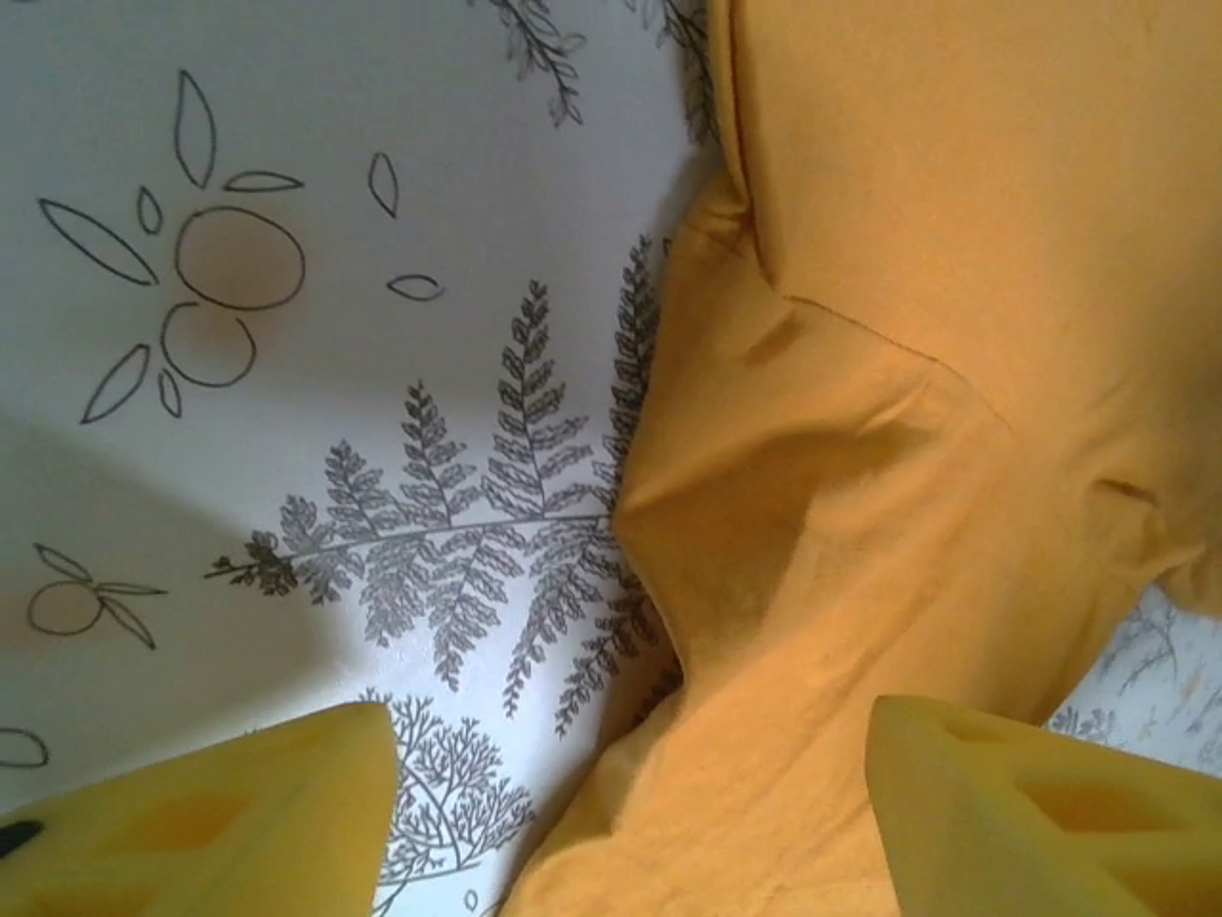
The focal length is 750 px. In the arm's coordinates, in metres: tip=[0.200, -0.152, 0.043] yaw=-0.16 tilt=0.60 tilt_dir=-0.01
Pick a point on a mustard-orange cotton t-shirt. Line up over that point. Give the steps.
Mustard-orange cotton t-shirt: at (927, 447)
Where the gripper would land: (522, 623)
Error right in the picture ≈ 0.089 m
Error up in the picture ≈ 0.011 m
Picture right, in the arm's axes = (cos(yaw), sin(yaw)) = (cos(-0.16), sin(-0.16)) = (0.987, -0.159)
Picture up, in the arm's axes = (-sin(yaw), cos(yaw)) = (0.159, 0.987)
Move = error right × picture right + error up × picture up = 0.089 × (0.987, -0.159) + 0.011 × (0.159, 0.987) = (0.090, -0.003) m
Target = tip + move = (0.200, -0.152) + (0.090, -0.003) = (0.290, -0.155) m
Distance to move = √(0.090² + (-0.003)²) = 0.090 m
Already lined up (within 0.02 m)? 0.090 ≥ 0.02, so no
